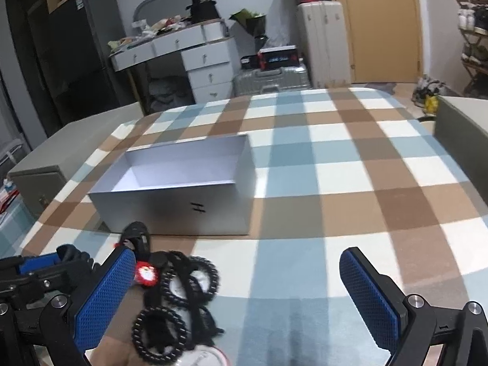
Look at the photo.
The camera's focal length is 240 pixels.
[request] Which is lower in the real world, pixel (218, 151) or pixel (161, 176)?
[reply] pixel (161, 176)
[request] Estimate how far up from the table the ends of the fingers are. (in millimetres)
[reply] about 79 mm
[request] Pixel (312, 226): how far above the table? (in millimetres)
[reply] about 0 mm
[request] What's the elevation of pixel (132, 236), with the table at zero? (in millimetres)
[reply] about 46 mm
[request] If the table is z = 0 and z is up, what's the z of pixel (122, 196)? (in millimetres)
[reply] about 58 mm
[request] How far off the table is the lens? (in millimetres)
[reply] about 181 mm
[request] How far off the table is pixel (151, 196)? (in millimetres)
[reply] about 56 mm
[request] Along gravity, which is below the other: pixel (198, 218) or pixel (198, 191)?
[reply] pixel (198, 218)
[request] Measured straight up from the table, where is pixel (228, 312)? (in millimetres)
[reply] about 0 mm
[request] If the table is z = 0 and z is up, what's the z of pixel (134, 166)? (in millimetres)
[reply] about 38 mm
